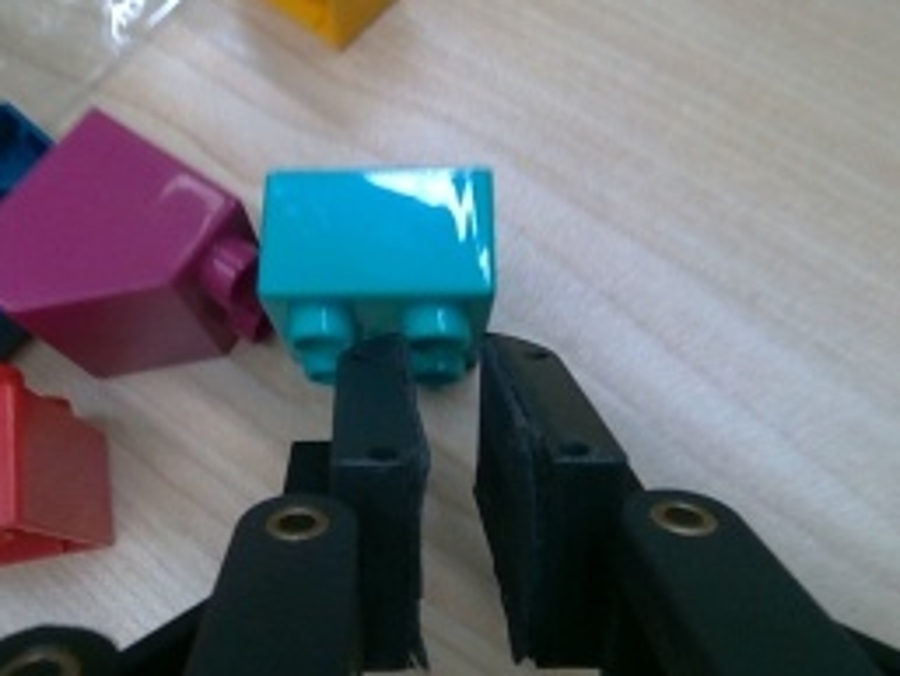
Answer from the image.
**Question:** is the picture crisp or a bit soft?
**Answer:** it's a bit soft and blurry, without much fine detail.

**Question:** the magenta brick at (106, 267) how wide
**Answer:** 4.1 centimeters

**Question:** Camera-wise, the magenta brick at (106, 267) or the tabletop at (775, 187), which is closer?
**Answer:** the magenta brick

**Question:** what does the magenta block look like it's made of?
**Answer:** it looks like smooth, shiny plastic.

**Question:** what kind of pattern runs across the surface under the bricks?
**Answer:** it has a light wood grain with faint streaks.

